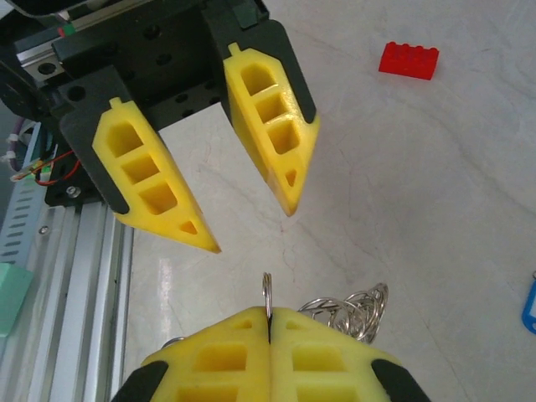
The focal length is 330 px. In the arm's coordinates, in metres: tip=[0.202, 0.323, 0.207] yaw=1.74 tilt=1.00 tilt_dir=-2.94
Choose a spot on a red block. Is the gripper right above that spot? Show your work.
Red block: pixel (415, 62)
Where the gripper would land: (282, 373)
Offset right in the picture: about 0.168 m
Offset up in the picture: about 0.326 m
Picture right, in the arm's axes = (cos(yaw), sin(yaw)) = (cos(1.74), sin(1.74)) = (-0.168, 0.986)
Picture up, in the arm's axes = (-sin(yaw), cos(yaw)) = (-0.986, -0.168)
Move = offset right * picture right + offset up * picture up = 0.168 * (-0.168, 0.986) + 0.326 * (-0.986, -0.168) = (-0.350, 0.111) m
Target = tip + move = (0.202, 0.323) + (-0.350, 0.111) = (-0.148, 0.434) m
Distance to move = sqrt((-0.350)^2 + 0.111^2) = 0.367 m
Lined up (within 0.02 m)? 0.367 >= 0.02, so no
